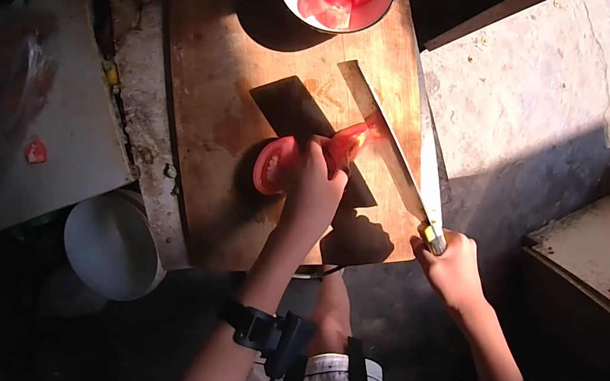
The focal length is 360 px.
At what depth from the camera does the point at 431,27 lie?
1279 mm

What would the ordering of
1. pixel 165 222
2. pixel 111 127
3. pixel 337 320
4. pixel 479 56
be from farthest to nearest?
pixel 479 56, pixel 337 320, pixel 165 222, pixel 111 127

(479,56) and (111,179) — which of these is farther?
(479,56)

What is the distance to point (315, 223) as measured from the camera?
37.5cm

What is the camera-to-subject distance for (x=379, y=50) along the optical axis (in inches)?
17.66

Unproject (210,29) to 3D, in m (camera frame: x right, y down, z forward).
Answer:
(-0.123, -0.213, 0.431)

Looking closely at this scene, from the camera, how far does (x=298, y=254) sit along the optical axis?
355 millimetres

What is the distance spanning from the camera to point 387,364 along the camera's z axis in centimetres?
150.5

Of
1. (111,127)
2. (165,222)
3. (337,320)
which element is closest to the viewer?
(111,127)

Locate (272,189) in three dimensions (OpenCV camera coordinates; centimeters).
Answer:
(-3.9, -0.1, 44.0)

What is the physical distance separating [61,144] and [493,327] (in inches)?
23.87

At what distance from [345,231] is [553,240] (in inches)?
47.42

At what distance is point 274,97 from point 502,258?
138.9cm

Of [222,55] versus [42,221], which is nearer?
[222,55]

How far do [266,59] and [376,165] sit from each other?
8.01 inches

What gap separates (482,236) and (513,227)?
0.556 feet

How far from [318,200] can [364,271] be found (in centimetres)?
111.3

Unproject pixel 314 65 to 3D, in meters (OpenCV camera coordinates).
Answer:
(0.014, -0.161, 0.448)

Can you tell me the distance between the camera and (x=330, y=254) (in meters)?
0.506

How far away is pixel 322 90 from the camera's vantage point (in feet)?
1.497

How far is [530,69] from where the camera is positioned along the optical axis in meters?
1.215

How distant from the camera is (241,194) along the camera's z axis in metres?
0.481

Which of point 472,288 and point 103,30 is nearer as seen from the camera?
point 472,288
